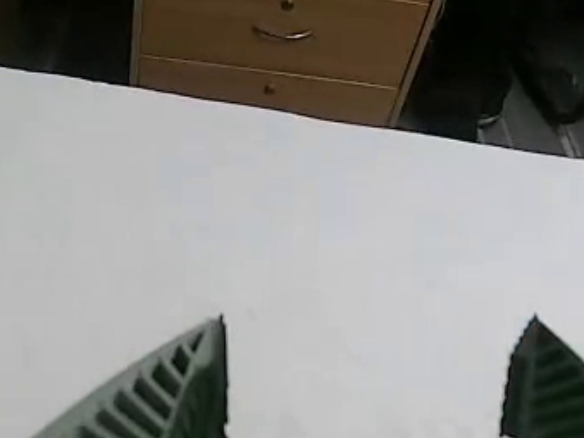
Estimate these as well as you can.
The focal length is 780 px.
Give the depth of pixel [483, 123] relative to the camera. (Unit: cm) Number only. 190
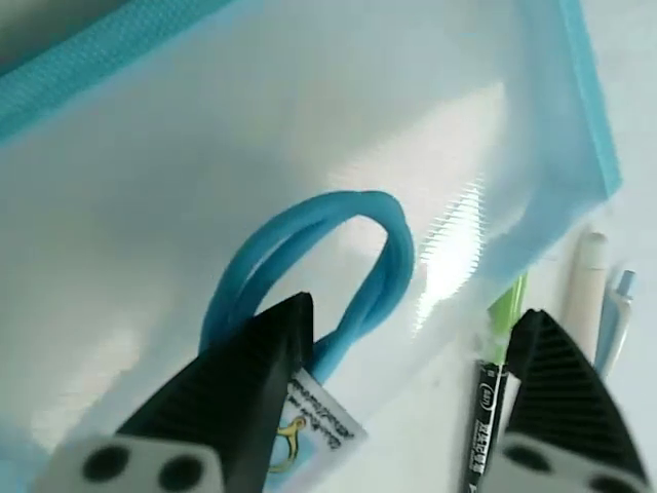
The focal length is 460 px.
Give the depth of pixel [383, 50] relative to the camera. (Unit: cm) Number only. 16
